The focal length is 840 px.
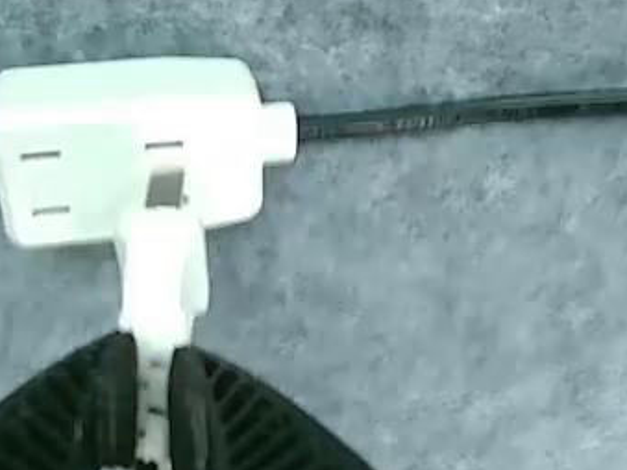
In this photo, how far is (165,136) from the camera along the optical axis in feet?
0.509

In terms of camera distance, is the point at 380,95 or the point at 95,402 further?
the point at 380,95

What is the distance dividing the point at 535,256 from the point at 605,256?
0.016 m

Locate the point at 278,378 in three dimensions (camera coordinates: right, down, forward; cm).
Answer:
(-0.9, 3.6, 21.0)

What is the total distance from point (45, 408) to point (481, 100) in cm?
11.0

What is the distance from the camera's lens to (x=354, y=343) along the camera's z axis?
205 mm

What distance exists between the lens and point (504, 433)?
0.226 meters

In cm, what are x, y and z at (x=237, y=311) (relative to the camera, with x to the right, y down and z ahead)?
(-1.8, 1.8, 19.9)

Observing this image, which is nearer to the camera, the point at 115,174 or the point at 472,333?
the point at 115,174

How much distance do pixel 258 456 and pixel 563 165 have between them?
10.9 cm

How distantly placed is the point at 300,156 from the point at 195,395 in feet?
0.251

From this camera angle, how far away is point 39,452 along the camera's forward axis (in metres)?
0.098

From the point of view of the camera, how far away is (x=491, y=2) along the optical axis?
0.547 feet

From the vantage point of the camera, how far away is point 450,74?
0.173 m

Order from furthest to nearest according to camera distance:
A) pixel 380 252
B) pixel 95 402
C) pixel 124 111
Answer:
pixel 380 252 → pixel 124 111 → pixel 95 402

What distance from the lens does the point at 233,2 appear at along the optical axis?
0.164m

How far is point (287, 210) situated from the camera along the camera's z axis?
186 mm

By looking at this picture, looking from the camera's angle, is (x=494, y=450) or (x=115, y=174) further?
(x=494, y=450)

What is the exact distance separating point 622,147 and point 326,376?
0.283ft

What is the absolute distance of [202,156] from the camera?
159mm

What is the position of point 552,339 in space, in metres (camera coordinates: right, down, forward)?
(0.057, 0.025, 0.208)

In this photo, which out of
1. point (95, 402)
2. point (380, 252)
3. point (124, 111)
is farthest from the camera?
point (380, 252)

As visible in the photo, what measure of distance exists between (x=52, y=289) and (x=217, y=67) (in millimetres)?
71
